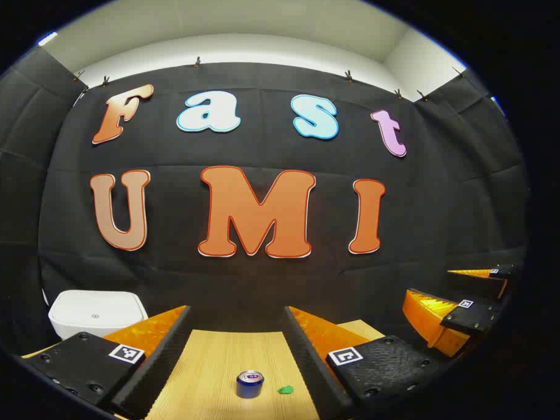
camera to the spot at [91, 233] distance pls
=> 49.9 cm
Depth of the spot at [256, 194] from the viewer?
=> 64.0 cm
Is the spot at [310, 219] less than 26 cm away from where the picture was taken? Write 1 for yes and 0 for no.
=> 0
